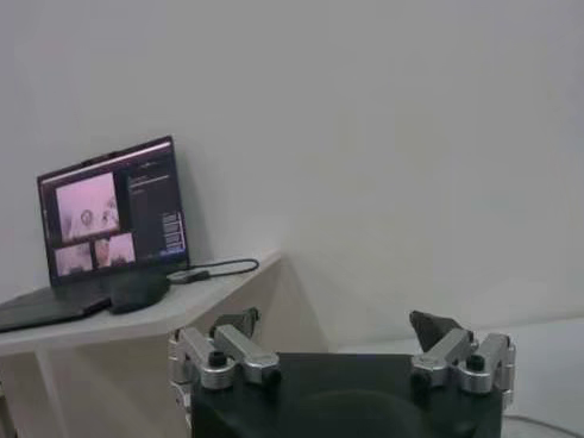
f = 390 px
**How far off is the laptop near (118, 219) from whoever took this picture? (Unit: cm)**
~81.4 cm

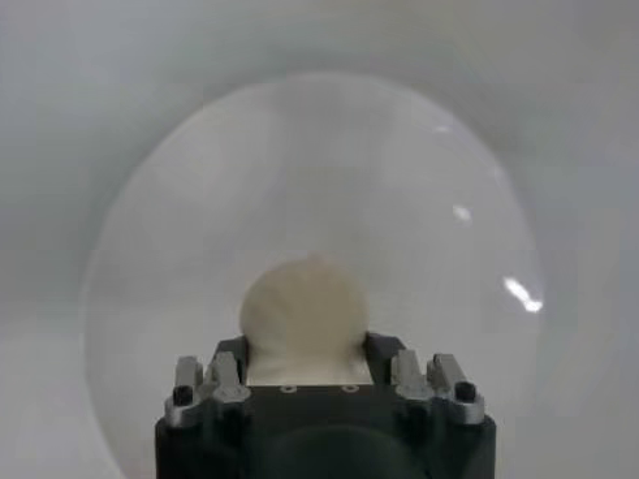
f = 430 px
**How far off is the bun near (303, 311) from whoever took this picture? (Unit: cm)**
~22.2 cm

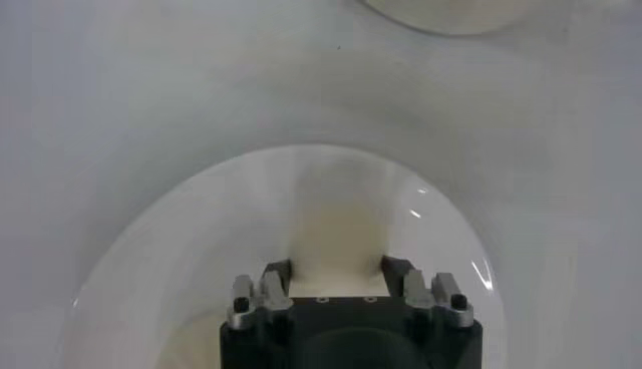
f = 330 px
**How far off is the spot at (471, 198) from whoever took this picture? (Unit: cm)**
~28.8 cm

